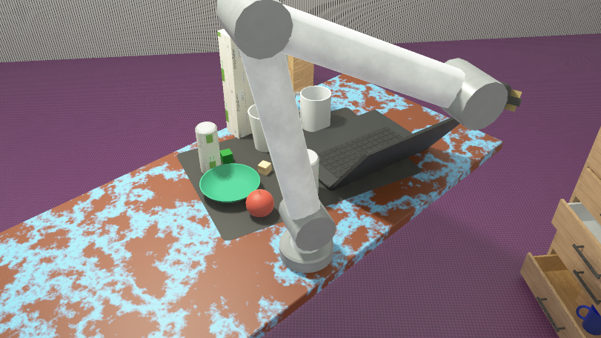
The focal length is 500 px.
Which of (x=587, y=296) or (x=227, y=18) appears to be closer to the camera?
(x=227, y=18)

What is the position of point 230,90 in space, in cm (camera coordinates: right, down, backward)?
(-18.6, -21.1, -134.2)

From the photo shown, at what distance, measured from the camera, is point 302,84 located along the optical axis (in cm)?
251.6

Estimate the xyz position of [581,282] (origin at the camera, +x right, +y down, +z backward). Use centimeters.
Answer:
(100.3, 40.6, -182.3)

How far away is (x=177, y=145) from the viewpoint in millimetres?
2884

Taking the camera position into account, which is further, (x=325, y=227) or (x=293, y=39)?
(x=325, y=227)

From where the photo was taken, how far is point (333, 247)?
1050 millimetres

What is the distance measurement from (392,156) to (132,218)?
0.63m

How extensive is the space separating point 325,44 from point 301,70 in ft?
5.76

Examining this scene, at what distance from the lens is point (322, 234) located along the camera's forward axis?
989 millimetres

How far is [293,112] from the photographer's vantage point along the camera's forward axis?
32.17 inches

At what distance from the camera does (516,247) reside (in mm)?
2256

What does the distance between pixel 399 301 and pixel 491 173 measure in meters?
1.04

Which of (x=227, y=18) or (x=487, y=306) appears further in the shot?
(x=487, y=306)

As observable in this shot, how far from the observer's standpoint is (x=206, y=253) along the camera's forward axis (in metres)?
1.08

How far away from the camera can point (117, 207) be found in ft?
3.91

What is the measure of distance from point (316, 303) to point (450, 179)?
945 mm

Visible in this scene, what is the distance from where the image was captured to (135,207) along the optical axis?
118.9cm

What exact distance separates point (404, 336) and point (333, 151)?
91.3 centimetres

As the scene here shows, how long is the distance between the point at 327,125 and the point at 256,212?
43.3cm

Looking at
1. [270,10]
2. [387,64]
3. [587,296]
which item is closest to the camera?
[270,10]

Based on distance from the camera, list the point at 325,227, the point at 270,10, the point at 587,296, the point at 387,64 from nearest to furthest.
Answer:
the point at 270,10
the point at 387,64
the point at 325,227
the point at 587,296

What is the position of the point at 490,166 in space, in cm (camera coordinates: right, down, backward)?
(102.5, -1.4, -273.4)
